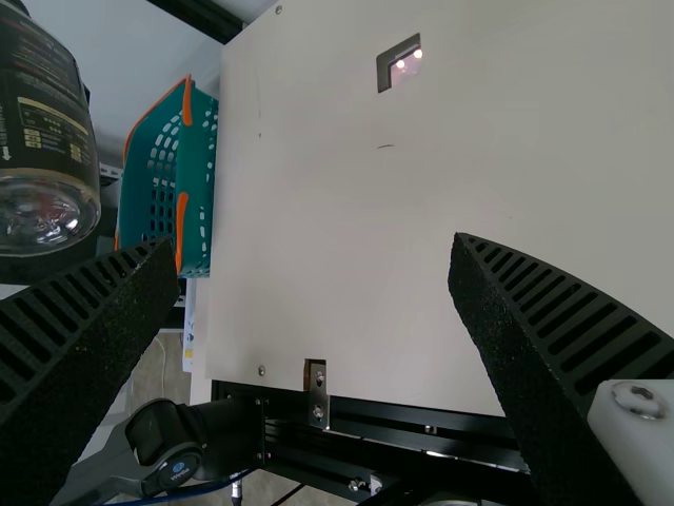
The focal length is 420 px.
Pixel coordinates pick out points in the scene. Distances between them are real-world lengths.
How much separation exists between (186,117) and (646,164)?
2.187ft

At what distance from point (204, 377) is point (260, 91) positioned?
1.586ft

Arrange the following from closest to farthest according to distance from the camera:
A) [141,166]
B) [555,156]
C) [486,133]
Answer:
[555,156] → [486,133] → [141,166]

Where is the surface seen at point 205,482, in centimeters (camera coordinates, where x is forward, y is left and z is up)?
(53.3, 17.2, -29.8)

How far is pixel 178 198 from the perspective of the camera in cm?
68.1

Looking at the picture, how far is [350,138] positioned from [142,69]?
0.640m

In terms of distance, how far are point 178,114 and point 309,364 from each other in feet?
2.040

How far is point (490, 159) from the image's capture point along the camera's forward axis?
0.390m

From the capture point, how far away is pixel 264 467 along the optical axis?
0.569 metres

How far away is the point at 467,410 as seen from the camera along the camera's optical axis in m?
0.376

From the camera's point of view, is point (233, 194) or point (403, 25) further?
point (233, 194)

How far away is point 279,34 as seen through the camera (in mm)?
655

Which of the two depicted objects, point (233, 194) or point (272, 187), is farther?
point (233, 194)

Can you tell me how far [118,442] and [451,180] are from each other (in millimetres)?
471

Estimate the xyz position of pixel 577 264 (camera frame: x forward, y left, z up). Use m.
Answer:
(0.330, -0.193, -0.009)

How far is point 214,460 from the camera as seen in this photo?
0.515m

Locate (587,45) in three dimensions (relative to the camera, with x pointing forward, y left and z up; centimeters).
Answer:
(34.4, -21.0, 17.4)

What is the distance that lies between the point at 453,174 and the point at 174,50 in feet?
2.341

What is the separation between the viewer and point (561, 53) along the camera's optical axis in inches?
14.07

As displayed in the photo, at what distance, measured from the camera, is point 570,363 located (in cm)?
6.9

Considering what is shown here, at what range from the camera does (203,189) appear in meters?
0.715

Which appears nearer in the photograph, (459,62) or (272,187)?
(459,62)

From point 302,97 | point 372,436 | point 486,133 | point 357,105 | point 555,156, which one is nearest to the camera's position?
point 555,156
